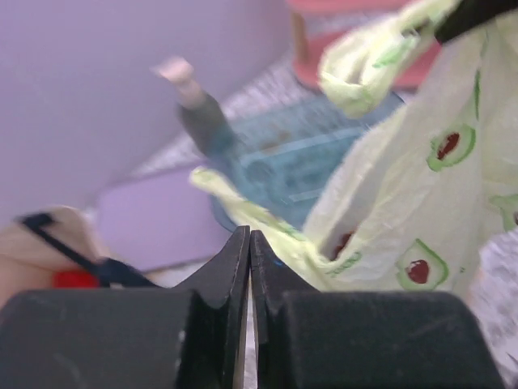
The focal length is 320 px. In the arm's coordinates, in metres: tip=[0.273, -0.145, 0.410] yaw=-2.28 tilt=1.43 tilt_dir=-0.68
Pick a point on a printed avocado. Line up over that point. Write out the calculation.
Printed avocado: at (454, 145)
Where the gripper would land: (311, 342)
Offset right in the picture ≈ 0.130 m
Offset up in the picture ≈ 0.082 m
Picture right, in the arm's axes = (cos(yaw), sin(yaw)) = (cos(-2.28), sin(-2.28)) = (-0.651, -0.759)
Picture up, in the arm's axes = (-sin(yaw), cos(yaw)) = (0.759, -0.651)
Move = offset right × picture right + offset up × picture up = 0.130 × (-0.651, -0.759) + 0.082 × (0.759, -0.651) = (-0.022, -0.152) m
Target = tip + move = (0.273, -0.145) + (-0.022, -0.152) = (0.251, -0.297) m
Length of the move = √((-0.022)² + (-0.152)²) = 0.154 m
Lined up before moving (within 0.02 m)? 0.154 ≥ 0.02, so no
